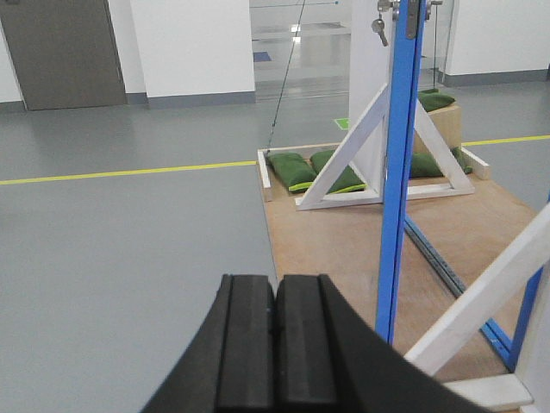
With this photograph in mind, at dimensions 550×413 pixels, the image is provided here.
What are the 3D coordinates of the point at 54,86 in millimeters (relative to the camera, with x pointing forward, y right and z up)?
(3934, -2031, 1108)

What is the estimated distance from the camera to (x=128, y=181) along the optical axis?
8.137 feet

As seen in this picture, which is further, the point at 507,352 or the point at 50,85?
the point at 50,85

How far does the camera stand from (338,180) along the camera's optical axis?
2.145m

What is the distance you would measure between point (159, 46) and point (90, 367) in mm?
3009

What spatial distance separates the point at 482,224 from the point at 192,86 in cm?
277.9

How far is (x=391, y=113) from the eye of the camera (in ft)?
2.973

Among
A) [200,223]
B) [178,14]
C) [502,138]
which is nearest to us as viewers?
[200,223]

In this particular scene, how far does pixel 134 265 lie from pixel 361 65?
1.421 metres

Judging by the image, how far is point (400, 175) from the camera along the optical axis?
969mm

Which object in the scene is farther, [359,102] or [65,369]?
[359,102]

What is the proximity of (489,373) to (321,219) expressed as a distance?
0.947 m

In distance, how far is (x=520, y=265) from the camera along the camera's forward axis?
921 millimetres

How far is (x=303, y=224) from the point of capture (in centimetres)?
192.5

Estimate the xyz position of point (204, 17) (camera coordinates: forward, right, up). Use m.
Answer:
(3.552, -0.589, 1.587)

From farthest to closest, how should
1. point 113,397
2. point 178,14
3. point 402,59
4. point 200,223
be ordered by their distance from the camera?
point 178,14 → point 200,223 → point 113,397 → point 402,59

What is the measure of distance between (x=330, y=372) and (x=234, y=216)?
77.63 inches

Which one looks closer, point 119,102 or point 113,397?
point 113,397

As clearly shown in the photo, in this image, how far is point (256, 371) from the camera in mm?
84

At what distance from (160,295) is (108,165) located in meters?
1.445

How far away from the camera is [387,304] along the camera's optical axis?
1.143 m

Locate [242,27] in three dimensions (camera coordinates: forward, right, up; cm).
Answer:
(360.7, -27.6, 153.1)

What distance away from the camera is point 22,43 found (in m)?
3.733
